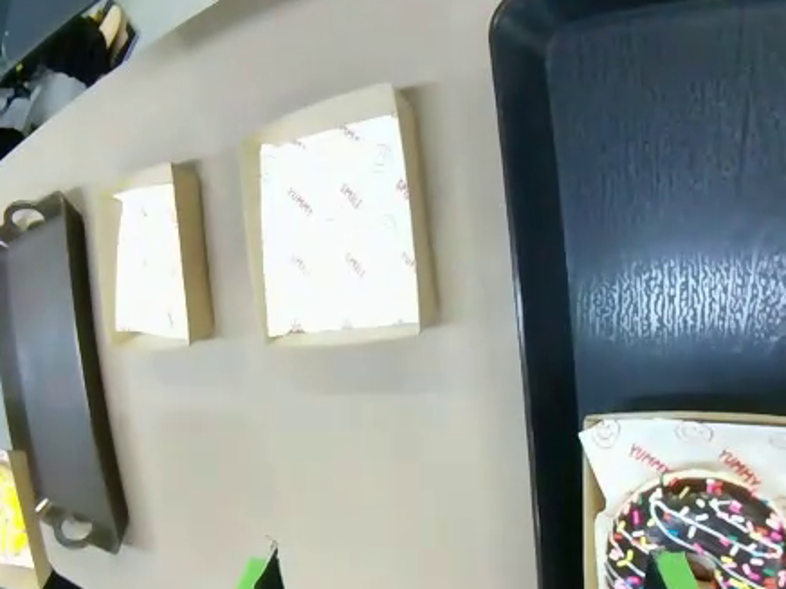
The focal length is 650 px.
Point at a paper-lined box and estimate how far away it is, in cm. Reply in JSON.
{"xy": [334, 202], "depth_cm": 40.6}
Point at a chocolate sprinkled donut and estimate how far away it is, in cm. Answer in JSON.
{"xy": [694, 514], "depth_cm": 28.0}
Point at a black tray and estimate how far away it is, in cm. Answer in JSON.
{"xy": [767, 172], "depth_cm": 26.7}
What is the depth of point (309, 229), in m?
0.42
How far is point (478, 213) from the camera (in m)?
0.35
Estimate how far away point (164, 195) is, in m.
0.49
